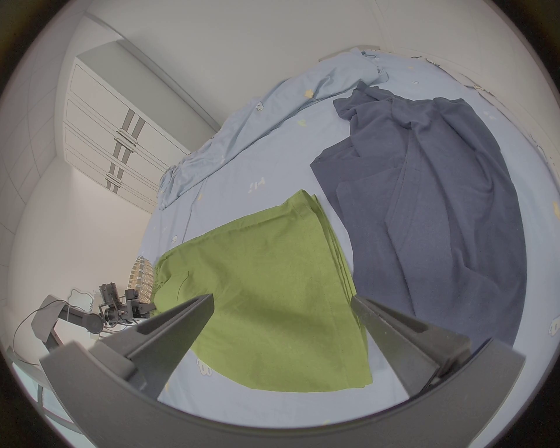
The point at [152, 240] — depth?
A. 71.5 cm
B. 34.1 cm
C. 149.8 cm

A

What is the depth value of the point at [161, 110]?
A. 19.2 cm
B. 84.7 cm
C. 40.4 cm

B

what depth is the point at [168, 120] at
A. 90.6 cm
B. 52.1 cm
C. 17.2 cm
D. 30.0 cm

A

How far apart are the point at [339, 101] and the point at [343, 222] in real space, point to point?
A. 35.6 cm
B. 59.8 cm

A

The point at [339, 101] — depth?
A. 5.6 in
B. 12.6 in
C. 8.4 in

B

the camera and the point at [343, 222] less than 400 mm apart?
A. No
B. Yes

B

